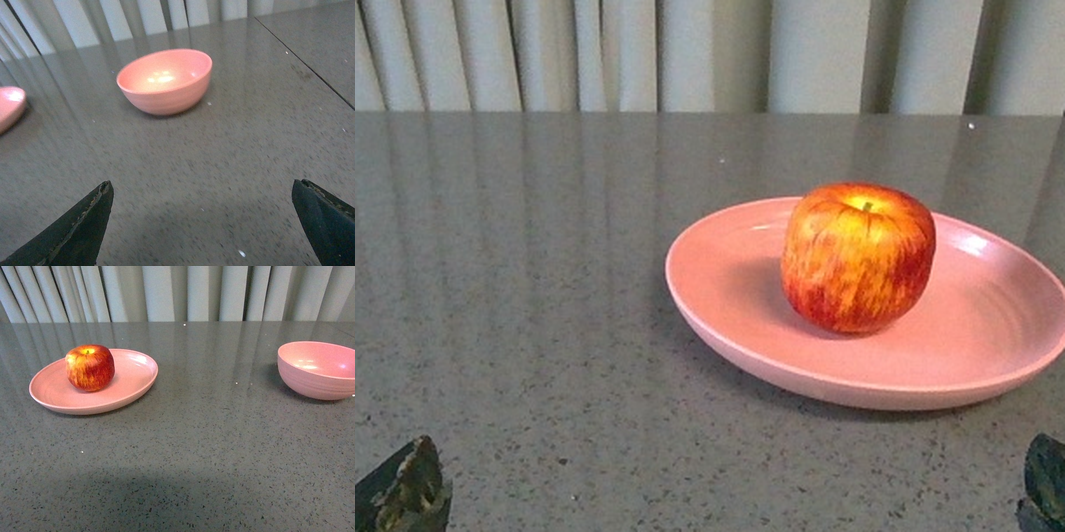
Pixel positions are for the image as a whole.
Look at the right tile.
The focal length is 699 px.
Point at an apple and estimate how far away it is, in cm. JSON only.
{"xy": [857, 257], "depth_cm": 30.3}
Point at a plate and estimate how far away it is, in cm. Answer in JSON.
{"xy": [1001, 318], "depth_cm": 34.8}
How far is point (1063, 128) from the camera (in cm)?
68.0
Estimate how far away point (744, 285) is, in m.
0.382
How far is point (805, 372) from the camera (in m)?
0.274
